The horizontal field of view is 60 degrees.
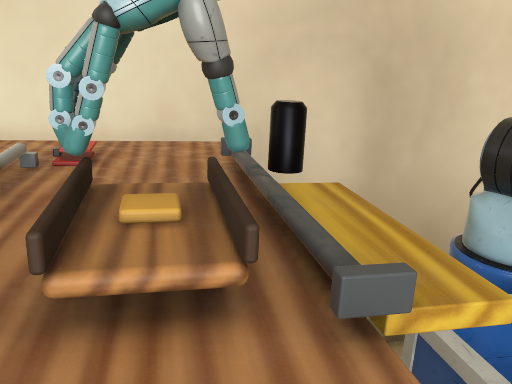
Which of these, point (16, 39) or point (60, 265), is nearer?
point (60, 265)

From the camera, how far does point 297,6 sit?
1249 mm

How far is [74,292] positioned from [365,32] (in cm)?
124.8

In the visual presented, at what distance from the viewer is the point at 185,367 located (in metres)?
0.26

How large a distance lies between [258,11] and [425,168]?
0.75 m

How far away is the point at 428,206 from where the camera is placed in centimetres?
152.8

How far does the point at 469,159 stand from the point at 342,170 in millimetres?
461

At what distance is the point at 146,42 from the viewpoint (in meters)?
1.19

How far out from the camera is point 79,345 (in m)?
0.27

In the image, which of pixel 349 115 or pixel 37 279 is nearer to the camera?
pixel 37 279

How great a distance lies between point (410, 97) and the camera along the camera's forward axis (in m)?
1.40

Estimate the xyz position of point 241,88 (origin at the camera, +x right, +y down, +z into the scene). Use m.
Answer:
(-0.042, -0.298, 1.279)

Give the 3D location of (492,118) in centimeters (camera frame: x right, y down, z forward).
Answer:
(79.2, -24.6, 148.6)

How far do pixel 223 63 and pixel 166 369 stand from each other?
0.23 m

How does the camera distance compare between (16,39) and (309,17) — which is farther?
(309,17)

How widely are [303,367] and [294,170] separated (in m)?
0.49

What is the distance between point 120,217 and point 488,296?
278mm

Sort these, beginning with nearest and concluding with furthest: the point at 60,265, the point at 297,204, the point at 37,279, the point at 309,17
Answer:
the point at 60,265, the point at 37,279, the point at 297,204, the point at 309,17

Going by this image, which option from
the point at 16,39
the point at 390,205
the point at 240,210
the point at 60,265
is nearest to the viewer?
the point at 60,265

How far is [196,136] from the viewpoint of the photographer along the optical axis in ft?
4.23

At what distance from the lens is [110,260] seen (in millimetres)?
289

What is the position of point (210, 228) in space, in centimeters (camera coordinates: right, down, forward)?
(-3.6, 2.9, 35.2)

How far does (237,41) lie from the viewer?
1240mm
